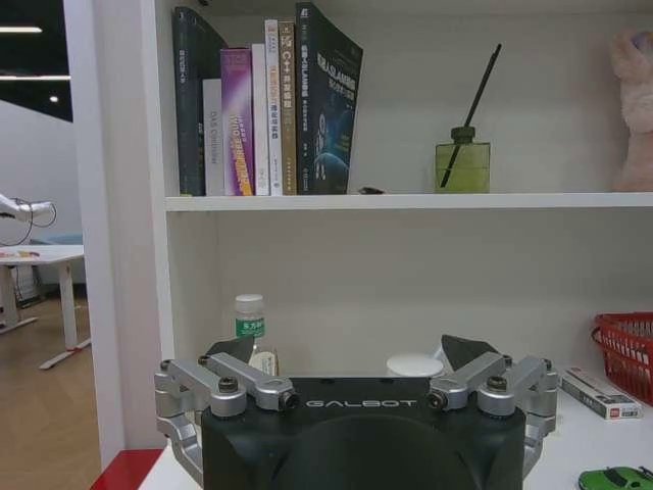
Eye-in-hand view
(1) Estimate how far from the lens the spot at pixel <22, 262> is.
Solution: The spot at pixel <22, 262> sits about 219.9 centimeters away.
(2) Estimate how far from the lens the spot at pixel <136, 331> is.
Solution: The spot at pixel <136, 331> sits about 79.7 centimeters away.
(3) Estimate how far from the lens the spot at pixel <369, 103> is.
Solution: The spot at pixel <369, 103> sits about 73.5 centimeters away.
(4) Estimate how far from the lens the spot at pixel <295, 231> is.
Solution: The spot at pixel <295, 231> sits about 76.6 centimeters away.
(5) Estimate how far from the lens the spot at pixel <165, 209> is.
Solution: The spot at pixel <165, 209> sits about 52.2 centimeters away.
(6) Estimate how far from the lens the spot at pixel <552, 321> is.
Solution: The spot at pixel <552, 321> sits about 78.7 centimeters away.
